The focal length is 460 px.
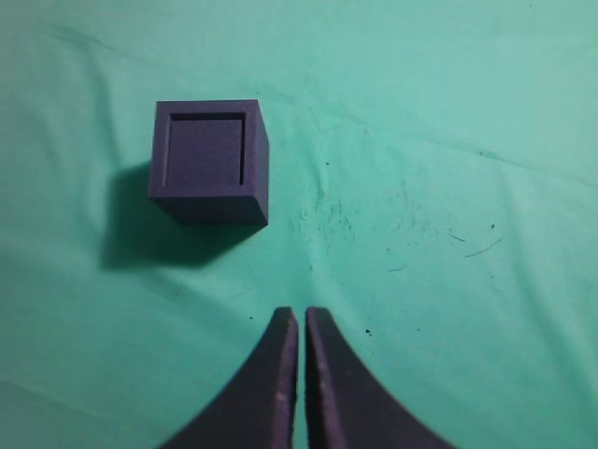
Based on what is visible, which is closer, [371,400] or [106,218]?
[371,400]

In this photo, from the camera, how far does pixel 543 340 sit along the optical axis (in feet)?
1.226

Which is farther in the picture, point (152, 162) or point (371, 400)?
point (152, 162)

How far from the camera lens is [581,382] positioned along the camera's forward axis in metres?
0.363

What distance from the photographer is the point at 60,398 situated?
0.382 meters

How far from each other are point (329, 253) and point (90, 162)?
0.809 ft

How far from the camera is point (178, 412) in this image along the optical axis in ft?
1.226

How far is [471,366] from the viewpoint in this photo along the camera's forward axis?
0.371 metres

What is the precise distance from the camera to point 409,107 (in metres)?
0.444

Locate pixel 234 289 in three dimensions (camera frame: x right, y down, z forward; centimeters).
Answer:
(-5.8, 7.1, 40.0)

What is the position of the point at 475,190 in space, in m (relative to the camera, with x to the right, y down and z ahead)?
(0.157, -0.016, 0.415)

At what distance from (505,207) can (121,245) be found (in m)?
0.346

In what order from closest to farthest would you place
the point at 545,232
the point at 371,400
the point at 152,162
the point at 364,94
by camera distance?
the point at 371,400 → the point at 152,162 → the point at 545,232 → the point at 364,94

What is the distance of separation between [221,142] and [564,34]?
35.7 centimetres

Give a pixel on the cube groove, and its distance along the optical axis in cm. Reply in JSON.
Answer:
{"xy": [206, 151], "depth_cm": 35.6}

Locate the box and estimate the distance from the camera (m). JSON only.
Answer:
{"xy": [210, 210], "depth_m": 0.375}

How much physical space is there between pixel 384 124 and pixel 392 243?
11.6 cm

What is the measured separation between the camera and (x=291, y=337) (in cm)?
9.8

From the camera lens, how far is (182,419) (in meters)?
0.372
